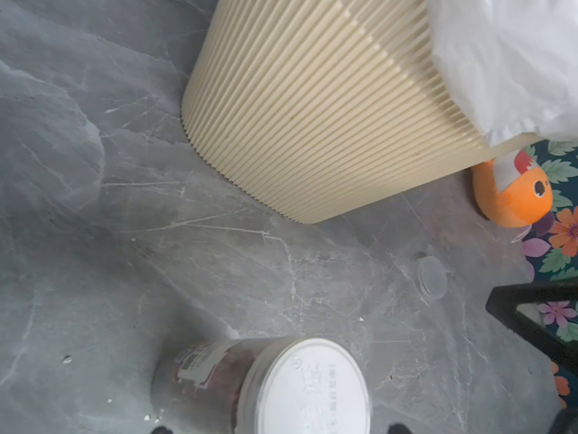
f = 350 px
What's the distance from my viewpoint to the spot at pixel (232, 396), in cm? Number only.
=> 14.7
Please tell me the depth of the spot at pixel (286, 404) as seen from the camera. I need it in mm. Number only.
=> 135
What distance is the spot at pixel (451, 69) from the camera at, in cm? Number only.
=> 16.6
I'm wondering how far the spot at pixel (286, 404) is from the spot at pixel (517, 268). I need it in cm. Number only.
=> 64.4
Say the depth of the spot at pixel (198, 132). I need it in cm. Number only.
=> 31.6
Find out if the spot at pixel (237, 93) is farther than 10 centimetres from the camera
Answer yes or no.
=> yes
